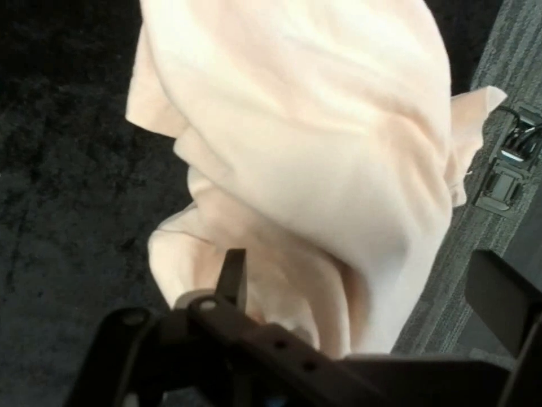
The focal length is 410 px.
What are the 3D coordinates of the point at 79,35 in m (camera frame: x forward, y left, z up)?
(0.207, 0.094, 0.083)

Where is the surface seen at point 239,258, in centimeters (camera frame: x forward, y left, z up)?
(14.7, 1.1, -1.9)

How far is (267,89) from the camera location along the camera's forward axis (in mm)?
172

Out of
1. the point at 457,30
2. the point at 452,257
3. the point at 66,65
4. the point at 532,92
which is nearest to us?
the point at 66,65

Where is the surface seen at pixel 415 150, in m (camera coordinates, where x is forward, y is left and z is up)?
(0.181, -0.064, 0.023)

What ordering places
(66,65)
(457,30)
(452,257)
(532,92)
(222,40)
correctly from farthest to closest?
(452,257) > (532,92) > (457,30) > (66,65) > (222,40)

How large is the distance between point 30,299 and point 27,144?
0.288ft

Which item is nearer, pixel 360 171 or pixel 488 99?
pixel 360 171

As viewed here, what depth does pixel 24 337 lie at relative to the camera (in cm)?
24.3

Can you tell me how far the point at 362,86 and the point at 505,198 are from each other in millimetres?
1407

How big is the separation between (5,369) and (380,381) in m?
0.247

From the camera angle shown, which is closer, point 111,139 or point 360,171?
point 360,171

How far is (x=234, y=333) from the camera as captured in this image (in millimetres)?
99

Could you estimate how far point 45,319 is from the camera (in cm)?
24.2

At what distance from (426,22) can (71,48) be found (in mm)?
170

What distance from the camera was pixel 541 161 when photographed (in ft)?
4.396

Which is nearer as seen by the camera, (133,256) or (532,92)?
(133,256)

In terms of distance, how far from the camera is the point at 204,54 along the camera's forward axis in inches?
6.66

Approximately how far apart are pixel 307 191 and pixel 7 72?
0.158m

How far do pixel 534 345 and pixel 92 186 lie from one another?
0.211 meters

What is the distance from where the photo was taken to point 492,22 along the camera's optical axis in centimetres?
23.7

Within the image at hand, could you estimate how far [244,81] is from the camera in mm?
171

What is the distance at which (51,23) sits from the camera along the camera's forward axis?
203 millimetres
